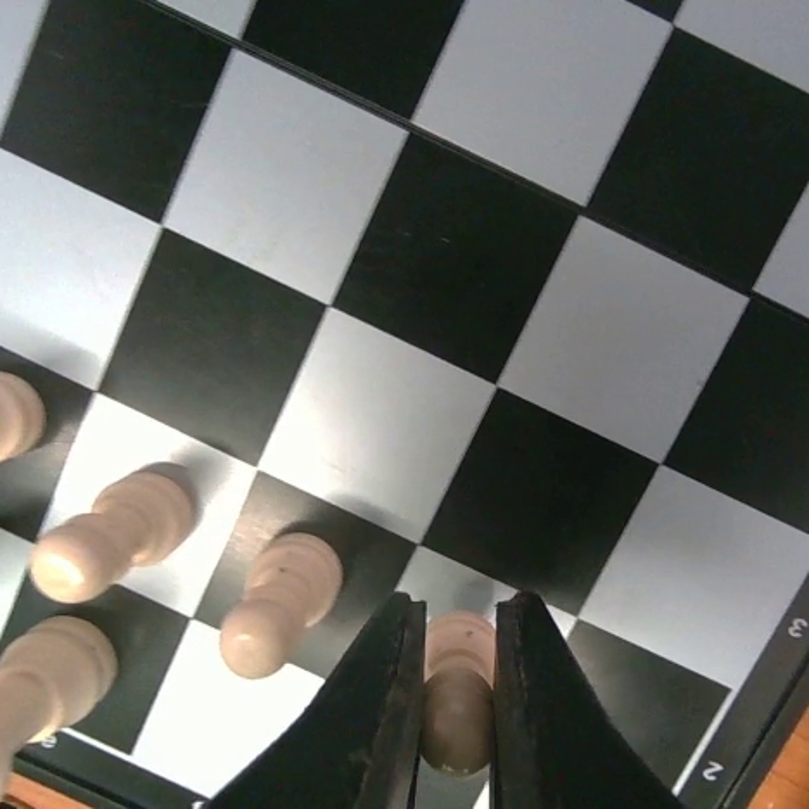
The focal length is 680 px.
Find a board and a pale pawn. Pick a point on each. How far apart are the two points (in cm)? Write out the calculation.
Board: at (581, 291), depth ≈ 11.4 cm
Pale pawn: at (139, 519), depth ≈ 10.8 cm
Offset across the image ≈ 8.1 cm
Depth offset = 11.4 − 10.8 = 0.6 cm
Total distance = √(offset across the image² + depth offset²) = √(8.1² + 0.6²) = 8.1 cm
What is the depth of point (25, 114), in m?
0.113
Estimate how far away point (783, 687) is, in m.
0.123
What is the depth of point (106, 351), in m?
0.118
